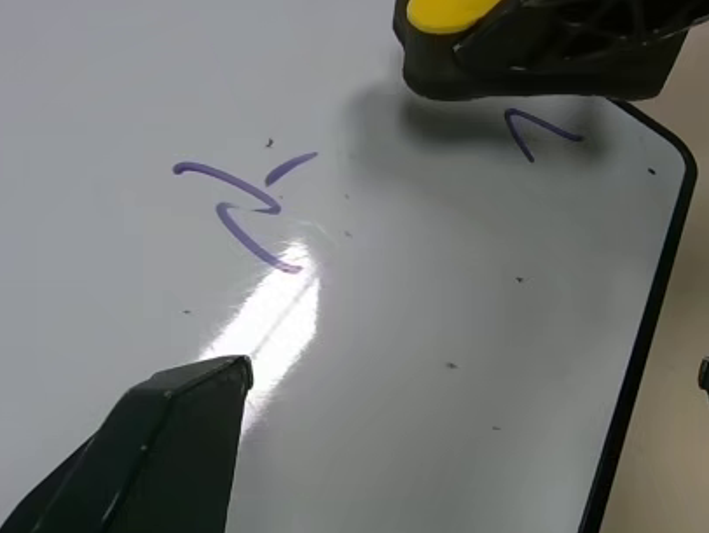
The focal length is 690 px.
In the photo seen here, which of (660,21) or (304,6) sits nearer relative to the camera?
(660,21)

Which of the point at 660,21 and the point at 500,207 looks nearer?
the point at 660,21

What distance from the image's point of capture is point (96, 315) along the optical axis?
0.14m

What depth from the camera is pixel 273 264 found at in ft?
0.53

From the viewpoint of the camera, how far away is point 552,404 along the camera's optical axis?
0.16m

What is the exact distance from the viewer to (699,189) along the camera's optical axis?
23.8 centimetres

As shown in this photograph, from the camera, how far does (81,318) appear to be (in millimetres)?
140

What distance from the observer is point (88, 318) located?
140 millimetres

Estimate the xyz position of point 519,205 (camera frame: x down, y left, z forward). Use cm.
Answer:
(-1.7, -4.7, 19.4)

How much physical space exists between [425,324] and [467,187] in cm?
4.8

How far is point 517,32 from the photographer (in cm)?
14.5

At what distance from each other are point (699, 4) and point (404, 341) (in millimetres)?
94

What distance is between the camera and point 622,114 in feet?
0.76

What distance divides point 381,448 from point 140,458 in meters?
0.08

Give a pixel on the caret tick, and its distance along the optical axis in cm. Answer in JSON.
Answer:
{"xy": [536, 130], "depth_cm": 21.3}

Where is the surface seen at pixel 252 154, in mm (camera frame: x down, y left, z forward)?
(-27, 25, 176)

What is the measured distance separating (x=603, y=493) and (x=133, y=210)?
0.12m
